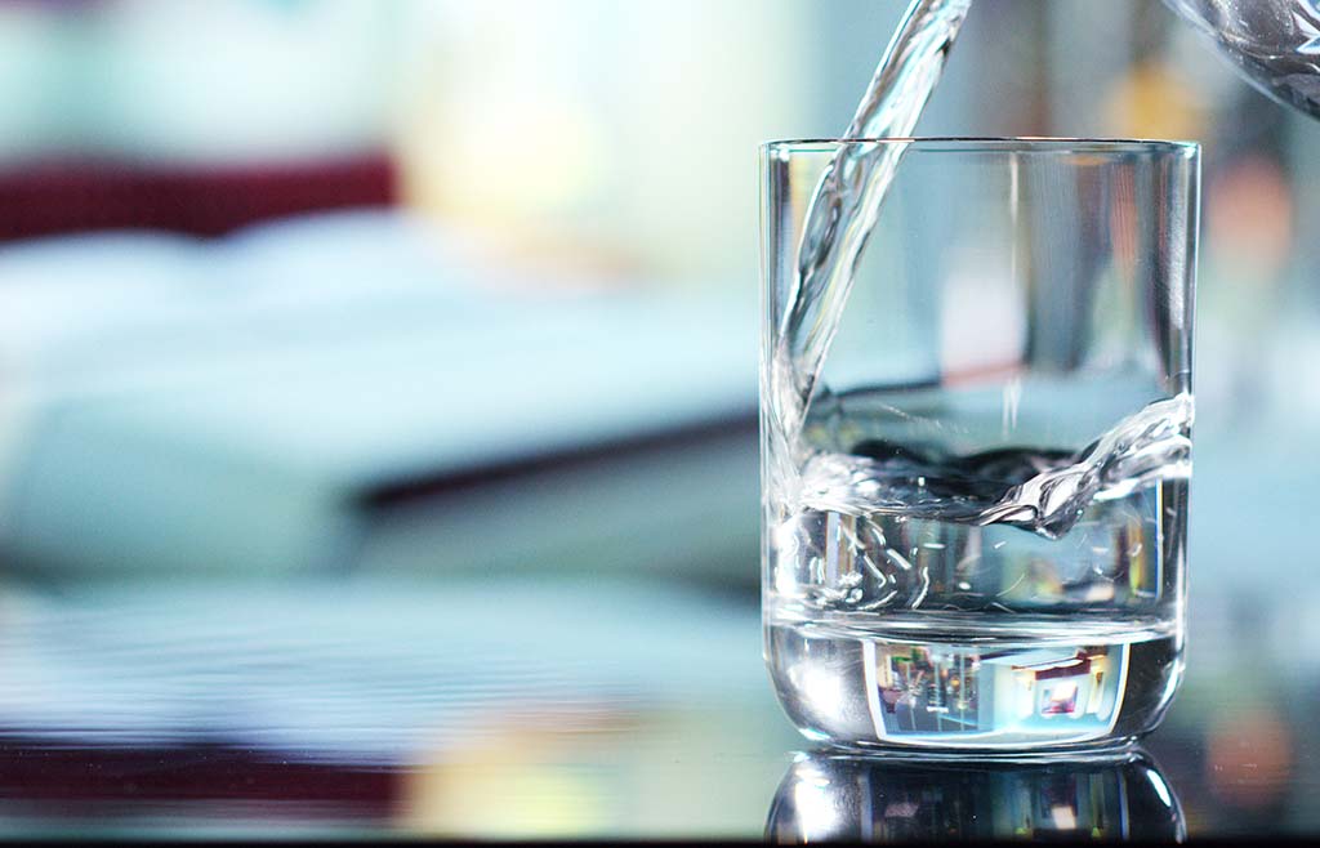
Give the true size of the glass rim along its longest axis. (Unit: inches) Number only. 2.9
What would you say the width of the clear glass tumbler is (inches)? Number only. 2.9
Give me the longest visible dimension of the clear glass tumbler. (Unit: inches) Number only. 4.1
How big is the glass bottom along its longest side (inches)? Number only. 2.7
